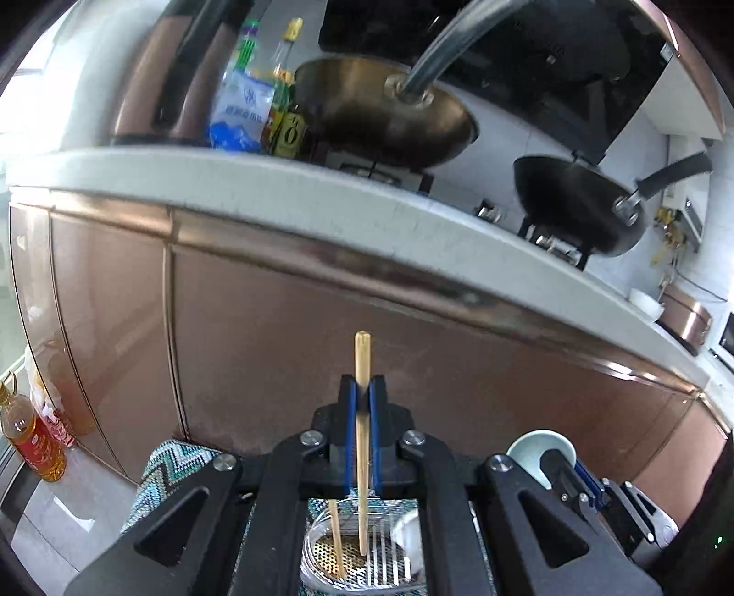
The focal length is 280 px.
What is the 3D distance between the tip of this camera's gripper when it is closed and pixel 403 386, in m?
0.13

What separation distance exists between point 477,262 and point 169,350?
0.30 m

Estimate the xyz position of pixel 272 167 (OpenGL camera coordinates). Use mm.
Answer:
(-62, 95, -166)

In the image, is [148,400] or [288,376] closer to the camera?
[288,376]

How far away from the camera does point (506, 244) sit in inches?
7.20

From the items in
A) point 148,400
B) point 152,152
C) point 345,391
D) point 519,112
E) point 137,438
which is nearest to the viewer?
point 345,391

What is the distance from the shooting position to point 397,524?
18.1 centimetres

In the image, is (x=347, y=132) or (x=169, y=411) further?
(x=347, y=132)

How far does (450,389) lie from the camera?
0.812 feet

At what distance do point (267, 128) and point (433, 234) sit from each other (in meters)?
0.44

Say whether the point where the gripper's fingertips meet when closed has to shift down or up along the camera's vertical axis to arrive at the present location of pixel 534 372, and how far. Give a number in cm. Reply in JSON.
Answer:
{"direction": "down", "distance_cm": 2.9}

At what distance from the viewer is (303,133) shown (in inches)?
22.04

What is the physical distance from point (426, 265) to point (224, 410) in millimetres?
258

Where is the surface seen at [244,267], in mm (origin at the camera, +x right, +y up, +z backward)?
(-92, 31, -203)

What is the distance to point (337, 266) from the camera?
0.20m

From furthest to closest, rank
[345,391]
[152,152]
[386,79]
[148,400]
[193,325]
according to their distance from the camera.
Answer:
[148,400]
[386,79]
[193,325]
[152,152]
[345,391]

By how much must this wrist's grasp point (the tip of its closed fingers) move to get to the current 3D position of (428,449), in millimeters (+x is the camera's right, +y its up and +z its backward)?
(19, -6, 57)

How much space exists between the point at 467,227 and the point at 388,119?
0.24 m

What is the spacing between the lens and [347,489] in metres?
0.06

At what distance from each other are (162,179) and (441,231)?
0.22m

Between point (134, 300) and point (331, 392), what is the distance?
22.5 cm

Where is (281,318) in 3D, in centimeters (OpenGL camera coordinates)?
(-6.6, -0.8, -22.0)

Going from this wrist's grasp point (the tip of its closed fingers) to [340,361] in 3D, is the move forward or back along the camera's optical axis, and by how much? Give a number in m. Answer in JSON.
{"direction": "forward", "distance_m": 0.105}

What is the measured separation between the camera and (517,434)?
0.925 feet

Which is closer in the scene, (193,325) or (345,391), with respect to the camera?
(345,391)

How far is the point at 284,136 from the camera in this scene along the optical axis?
0.56 metres

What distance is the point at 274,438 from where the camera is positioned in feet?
0.94
